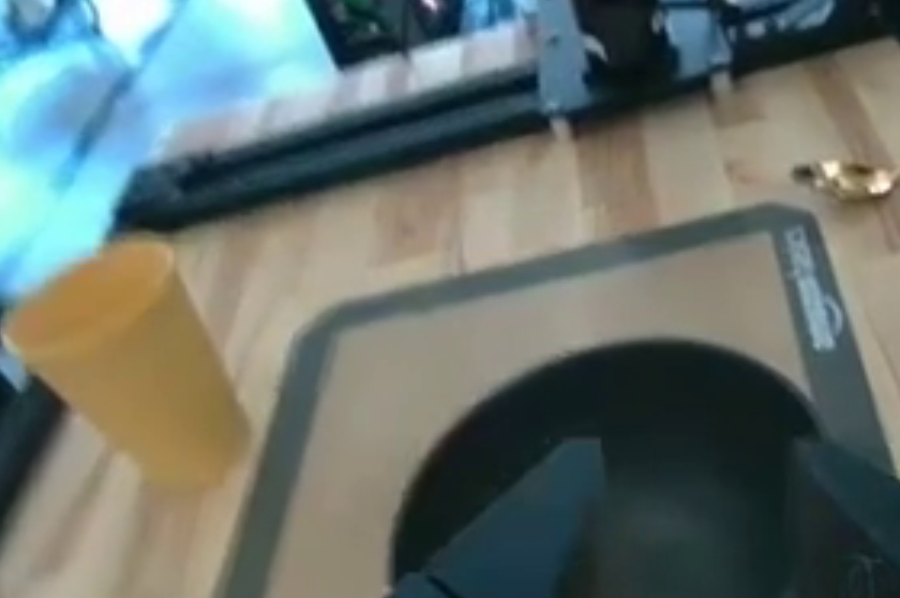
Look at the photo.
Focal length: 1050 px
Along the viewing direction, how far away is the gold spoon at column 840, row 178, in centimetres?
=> 57.0cm.
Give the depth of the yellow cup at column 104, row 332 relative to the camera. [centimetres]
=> 45.5cm.
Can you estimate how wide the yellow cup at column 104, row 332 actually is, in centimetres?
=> 6.9cm.
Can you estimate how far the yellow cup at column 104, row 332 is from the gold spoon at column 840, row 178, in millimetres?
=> 376mm.
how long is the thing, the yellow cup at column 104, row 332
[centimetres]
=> 12.4cm.
